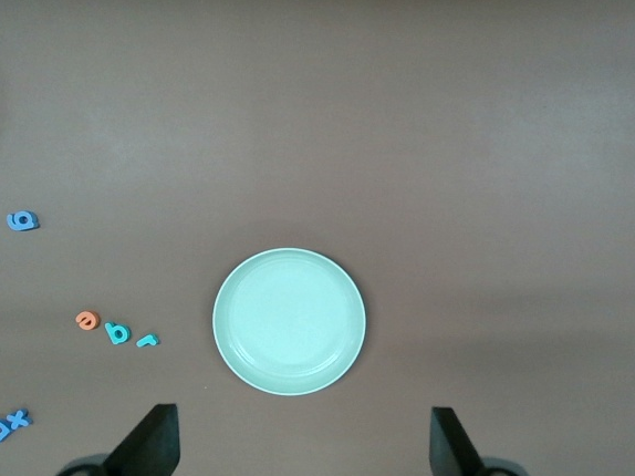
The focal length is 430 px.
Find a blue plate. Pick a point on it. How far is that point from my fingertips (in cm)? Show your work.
Where the fingertips would meet: at (308, 416), depth ~ 16.4 cm
Blue plate: at (288, 309), depth ~ 57.2 cm
Forward = object depth - fingertip depth = 57.2 - 16.4 = 40.8 cm
Right of the fingertips ~ -5.4 cm
Down from the fingertips ~ 0.5 cm
Straight-line distance = sqrt(forward**2 + right**2 + down**2) = sqrt(40.8**2 + (-5.4)**2 + 0.5**2) = 41.2 cm
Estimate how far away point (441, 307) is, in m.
0.578
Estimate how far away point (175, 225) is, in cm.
56.1
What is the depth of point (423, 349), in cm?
58.6
